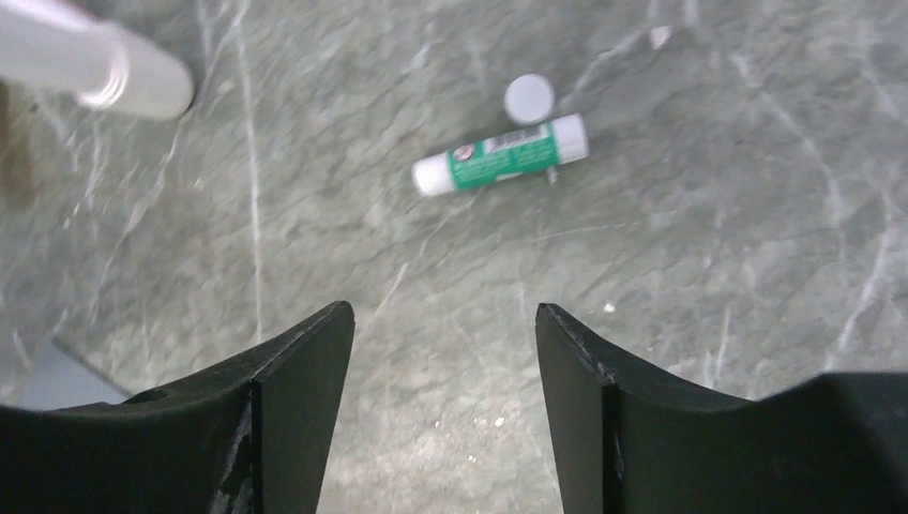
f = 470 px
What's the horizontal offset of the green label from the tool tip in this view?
27 millimetres to the right
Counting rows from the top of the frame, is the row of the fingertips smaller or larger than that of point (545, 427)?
smaller
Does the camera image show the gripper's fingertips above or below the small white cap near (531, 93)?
below
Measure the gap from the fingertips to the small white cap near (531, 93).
104 millimetres
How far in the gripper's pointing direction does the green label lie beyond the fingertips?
80 millimetres
